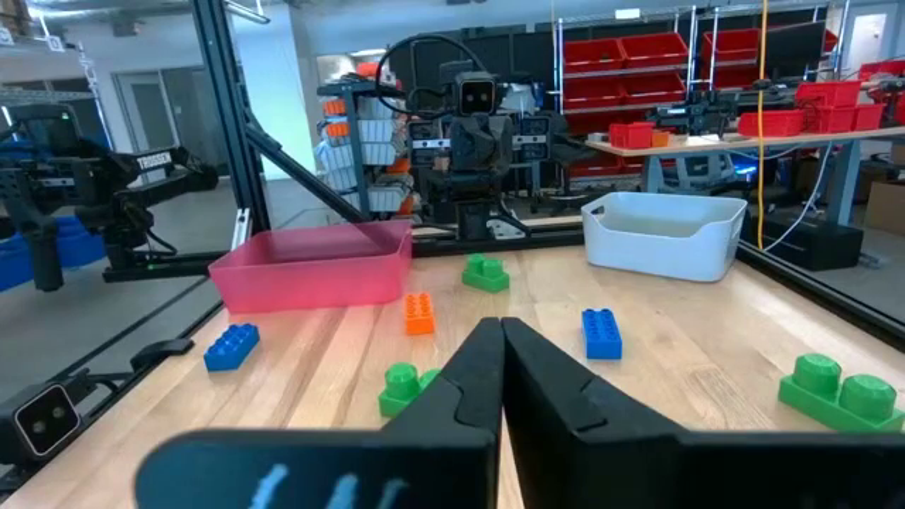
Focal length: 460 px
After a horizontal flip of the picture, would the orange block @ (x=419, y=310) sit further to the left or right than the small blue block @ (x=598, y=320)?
right
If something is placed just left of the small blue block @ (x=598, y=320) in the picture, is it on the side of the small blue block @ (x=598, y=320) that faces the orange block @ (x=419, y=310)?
yes
